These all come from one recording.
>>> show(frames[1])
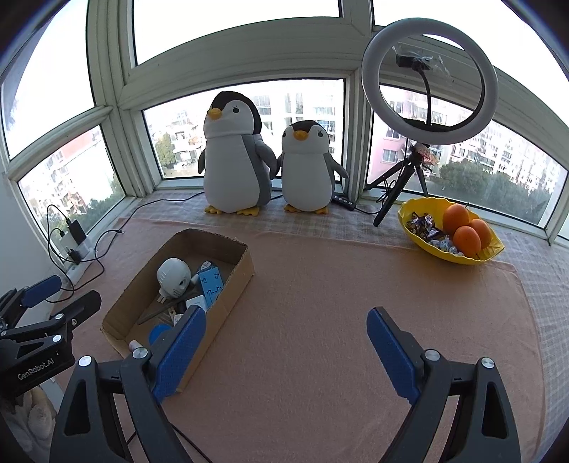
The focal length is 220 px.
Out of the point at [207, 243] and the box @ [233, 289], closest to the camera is the box @ [233, 289].
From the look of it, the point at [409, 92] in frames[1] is 14 inches from the camera.
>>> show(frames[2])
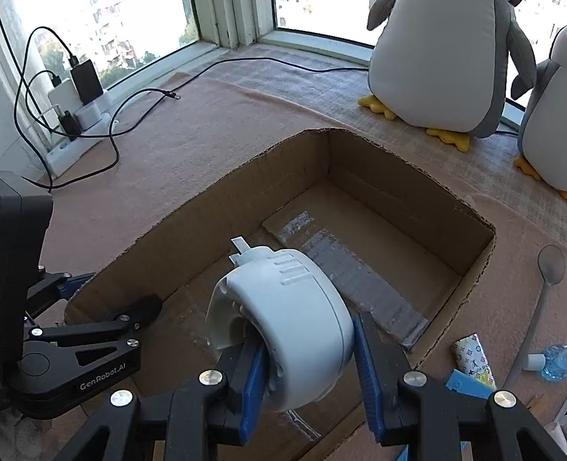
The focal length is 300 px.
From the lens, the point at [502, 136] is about 13 inches away.
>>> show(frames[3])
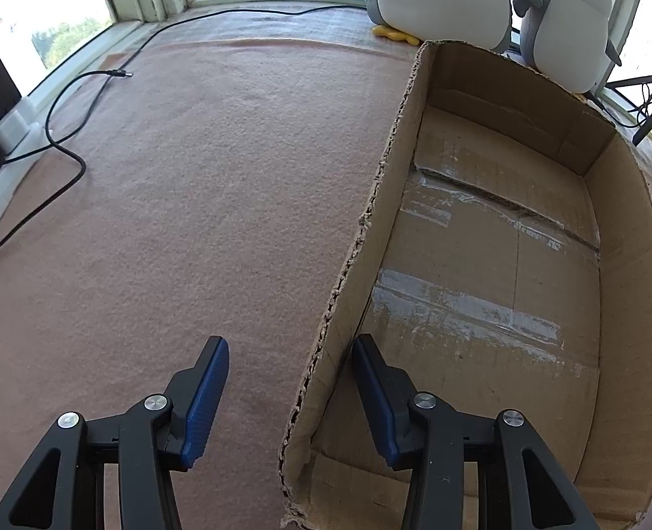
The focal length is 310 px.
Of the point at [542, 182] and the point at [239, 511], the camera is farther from the point at [542, 182].
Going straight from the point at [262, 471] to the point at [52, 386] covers 5 inches.
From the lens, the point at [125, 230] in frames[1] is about 21 inches away.
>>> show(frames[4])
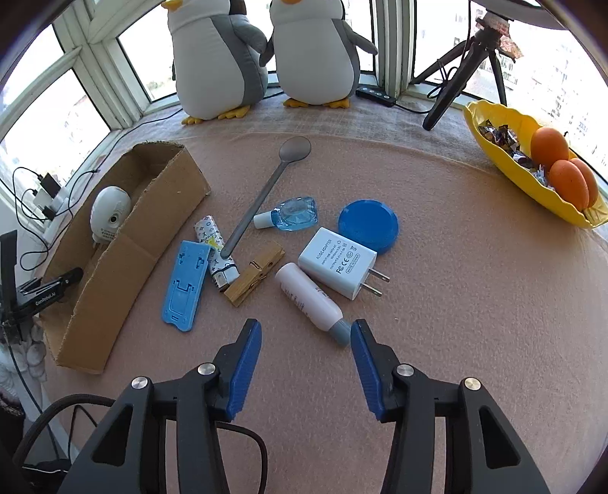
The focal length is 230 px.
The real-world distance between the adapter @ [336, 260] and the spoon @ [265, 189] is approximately 4 inches.
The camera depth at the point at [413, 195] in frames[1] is 21 inches.
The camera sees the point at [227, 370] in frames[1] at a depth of 11 inches.
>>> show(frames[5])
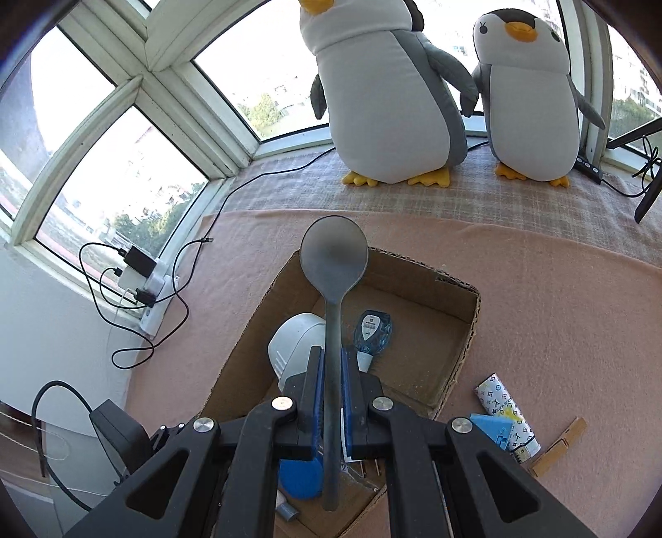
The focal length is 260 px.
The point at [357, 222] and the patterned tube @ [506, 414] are 10 inches apart.
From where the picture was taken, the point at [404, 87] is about 8 inches away.
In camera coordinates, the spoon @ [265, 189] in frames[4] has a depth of 8 inches.
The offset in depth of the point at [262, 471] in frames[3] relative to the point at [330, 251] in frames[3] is -2 inches.
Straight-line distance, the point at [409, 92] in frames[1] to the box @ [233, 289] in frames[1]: 22 inches.
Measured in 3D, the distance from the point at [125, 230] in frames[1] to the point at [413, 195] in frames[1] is 33 inches.
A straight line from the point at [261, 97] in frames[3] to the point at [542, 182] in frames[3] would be 9 inches long.
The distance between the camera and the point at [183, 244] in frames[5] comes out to 20 inches.
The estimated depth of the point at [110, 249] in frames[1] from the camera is 19 inches.
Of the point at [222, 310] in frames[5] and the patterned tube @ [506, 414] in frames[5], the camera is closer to the patterned tube @ [506, 414] in frames[5].
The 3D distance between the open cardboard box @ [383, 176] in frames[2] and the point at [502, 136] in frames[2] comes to 10 inches.
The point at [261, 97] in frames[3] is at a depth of 8 inches.
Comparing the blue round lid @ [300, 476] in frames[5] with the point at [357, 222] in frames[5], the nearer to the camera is the blue round lid @ [300, 476] in frames[5].
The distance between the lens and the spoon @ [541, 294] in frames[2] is 7 inches.
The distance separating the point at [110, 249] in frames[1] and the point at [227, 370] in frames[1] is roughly 19 inches.
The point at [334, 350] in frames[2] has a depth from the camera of 4 inches.
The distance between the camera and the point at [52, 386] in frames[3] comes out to 4 inches.
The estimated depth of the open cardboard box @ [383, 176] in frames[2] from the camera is 9 inches.
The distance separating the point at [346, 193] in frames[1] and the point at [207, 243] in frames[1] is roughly 15 inches.
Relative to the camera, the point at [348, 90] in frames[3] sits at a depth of 9 inches.
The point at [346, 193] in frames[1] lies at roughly 22 inches from the camera.
